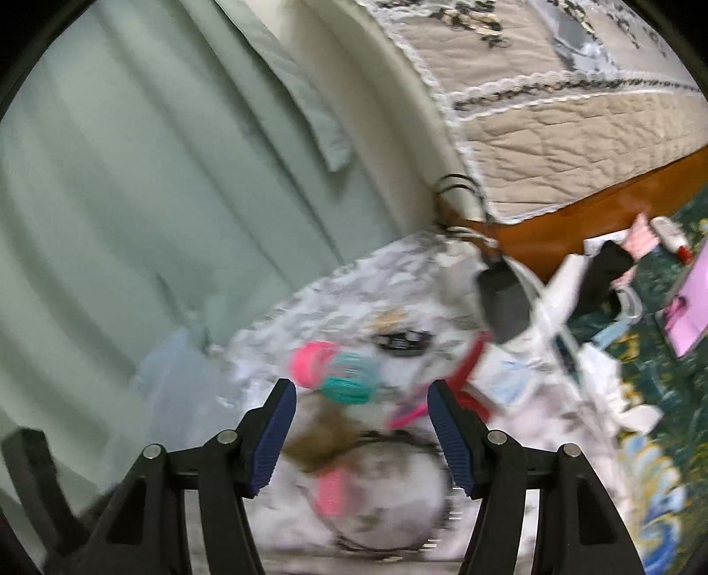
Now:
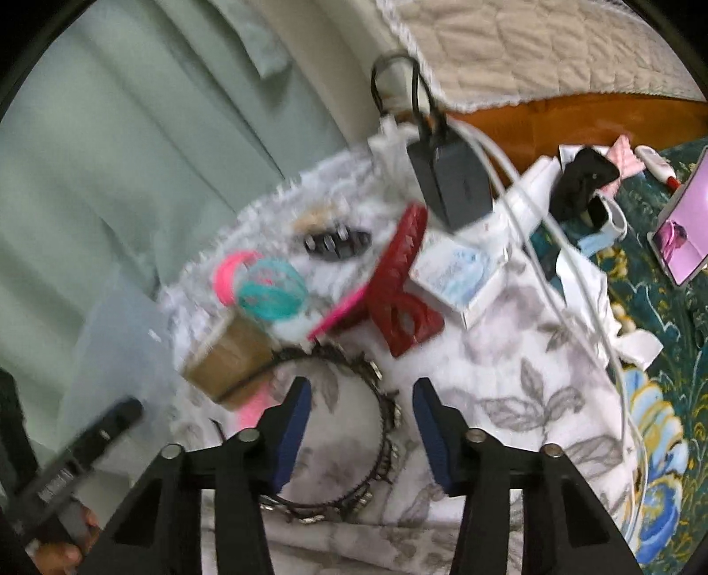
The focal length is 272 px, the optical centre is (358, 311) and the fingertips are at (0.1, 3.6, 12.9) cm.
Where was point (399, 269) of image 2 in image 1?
[461, 375]
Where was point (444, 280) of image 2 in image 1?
[493, 383]
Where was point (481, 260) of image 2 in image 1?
[521, 367]
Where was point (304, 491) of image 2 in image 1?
[378, 541]
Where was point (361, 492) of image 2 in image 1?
[425, 538]
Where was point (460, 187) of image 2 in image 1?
[509, 311]
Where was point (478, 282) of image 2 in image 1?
[518, 386]
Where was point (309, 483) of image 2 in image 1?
[383, 534]
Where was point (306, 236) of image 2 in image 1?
[378, 336]
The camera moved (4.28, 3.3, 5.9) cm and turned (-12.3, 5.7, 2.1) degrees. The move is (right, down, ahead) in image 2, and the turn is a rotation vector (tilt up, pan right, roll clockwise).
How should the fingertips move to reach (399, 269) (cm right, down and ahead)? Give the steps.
In image 1: (461, 375)
Lens distortion: too large to triangulate
Estimated depth ≈ 16.7 cm
Right of the camera = (x - centre x) × depth / focal length = (399 - 358) × 16.7 / 272 = 2.5 cm
Down from the camera = (y - centre y) × depth / focal length = (269 - 311) × 16.7 / 272 = -2.6 cm
From the fingertips = (right, down, depth) - fingertips = (2.5, -2.6, 16.7) - (0.1, 3.6, 12.9) = (2.4, -6.2, 3.8) cm
If I closed now, would that point be between the fingertips? no
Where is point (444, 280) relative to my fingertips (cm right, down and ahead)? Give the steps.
In image 1: (493, 383)
Lens distortion: too large to triangulate
Estimated depth ≈ 17.0 cm
Right of the camera ≈ 5.6 cm
Down from the camera ≈ -2.0 cm
From the fingertips = (right, down, depth) - fingertips = (5.6, -2.0, 17.0) - (0.1, 3.6, 12.9) = (5.5, -5.6, 4.1) cm
If I closed now, would that point be between the fingertips? no
